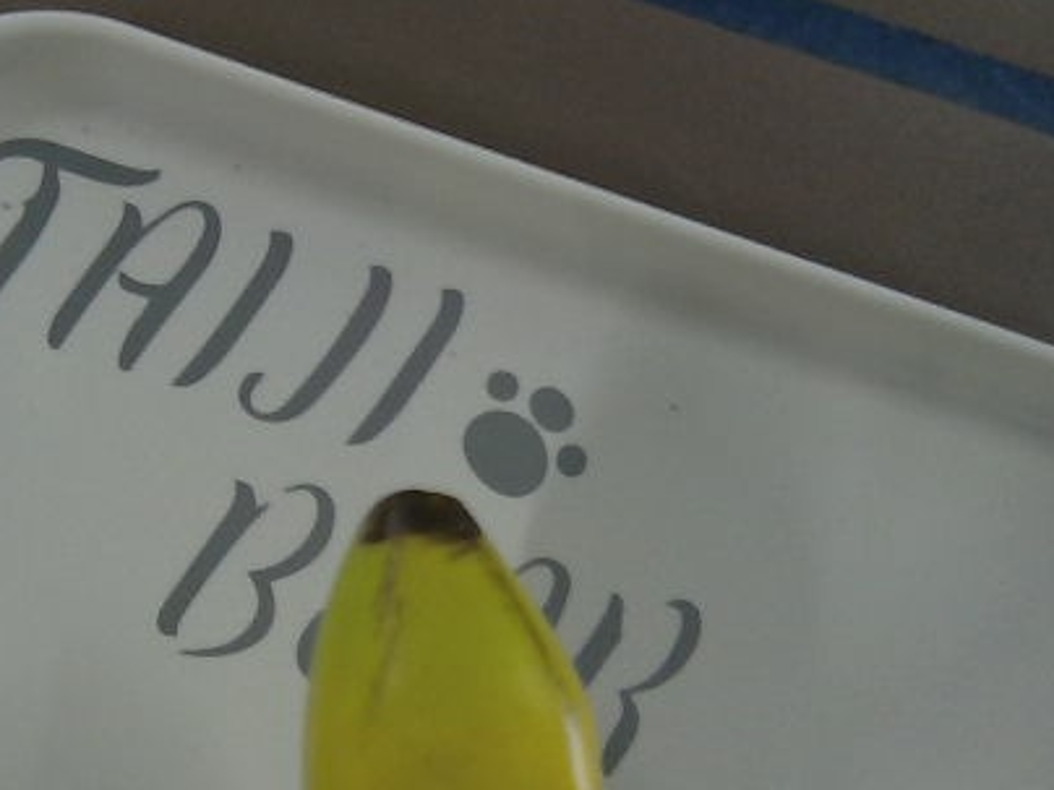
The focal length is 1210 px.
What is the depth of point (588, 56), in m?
0.20
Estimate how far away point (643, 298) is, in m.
0.19
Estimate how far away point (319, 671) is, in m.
0.13
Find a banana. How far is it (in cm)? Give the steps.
Position in the image: (452, 775)
Endpoints: (306, 744), (596, 744)
Apparent span = 596 - 306 = 290 px
Real span ≈ 3.0 cm
Depth = focal length × real span / apparent span = 1210 × 3.0 / 290 = 12.5 cm
